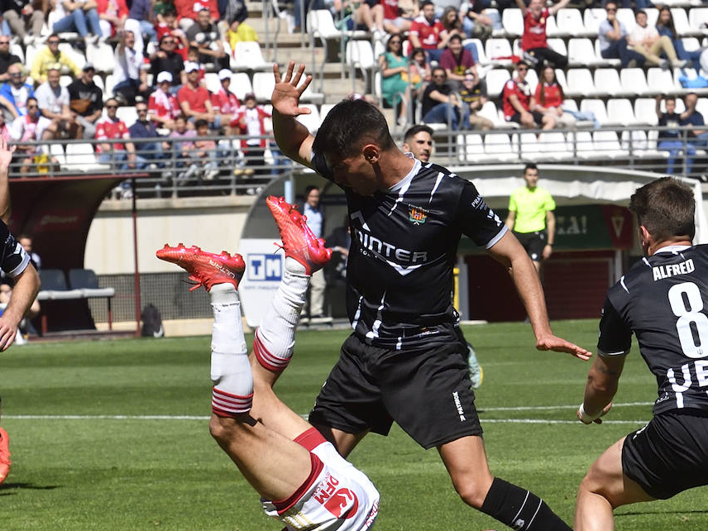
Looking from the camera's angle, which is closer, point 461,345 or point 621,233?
point 461,345

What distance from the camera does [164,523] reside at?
65.1ft

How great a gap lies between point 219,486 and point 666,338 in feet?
36.2

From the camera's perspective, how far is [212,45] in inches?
2499

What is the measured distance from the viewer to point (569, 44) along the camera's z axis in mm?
68810

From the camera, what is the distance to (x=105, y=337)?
186 feet

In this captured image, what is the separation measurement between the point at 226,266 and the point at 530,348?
3445 centimetres

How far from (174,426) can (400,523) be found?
11.4 metres

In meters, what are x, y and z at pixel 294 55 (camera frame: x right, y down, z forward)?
(-1.17, -4.09, 66.15)

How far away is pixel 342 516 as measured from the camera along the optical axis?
1244cm

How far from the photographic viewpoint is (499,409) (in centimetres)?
3175

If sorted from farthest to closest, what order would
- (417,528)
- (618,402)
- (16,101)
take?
(16,101) > (618,402) > (417,528)

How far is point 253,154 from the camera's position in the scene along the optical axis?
61319 mm

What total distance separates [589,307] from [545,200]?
1118 centimetres

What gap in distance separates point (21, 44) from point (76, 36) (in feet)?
3.50

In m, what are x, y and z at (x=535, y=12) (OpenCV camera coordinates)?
(3.52, -4.89, 65.83)

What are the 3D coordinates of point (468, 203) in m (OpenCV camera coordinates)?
(0.48, -0.26, 14.30)

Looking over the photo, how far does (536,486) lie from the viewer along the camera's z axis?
21.6m

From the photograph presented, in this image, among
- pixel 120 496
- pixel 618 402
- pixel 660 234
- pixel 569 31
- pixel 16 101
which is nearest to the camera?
pixel 660 234

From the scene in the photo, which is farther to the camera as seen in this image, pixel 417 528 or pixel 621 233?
pixel 621 233

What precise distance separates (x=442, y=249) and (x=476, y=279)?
4625 cm

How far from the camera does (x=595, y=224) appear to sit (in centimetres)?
5920

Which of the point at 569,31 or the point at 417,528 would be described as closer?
the point at 417,528
